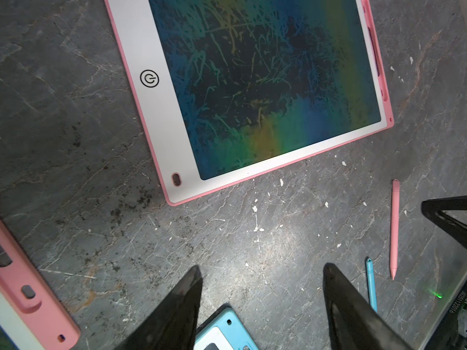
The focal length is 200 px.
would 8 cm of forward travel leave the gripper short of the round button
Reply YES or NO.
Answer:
YES
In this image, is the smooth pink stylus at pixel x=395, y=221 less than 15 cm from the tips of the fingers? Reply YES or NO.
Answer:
NO
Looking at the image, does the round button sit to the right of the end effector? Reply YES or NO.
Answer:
NO
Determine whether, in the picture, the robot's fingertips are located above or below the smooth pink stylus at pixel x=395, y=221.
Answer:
below
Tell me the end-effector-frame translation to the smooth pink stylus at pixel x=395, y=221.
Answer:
17.4 cm to the right, 8.6 cm down, 13.8 cm forward
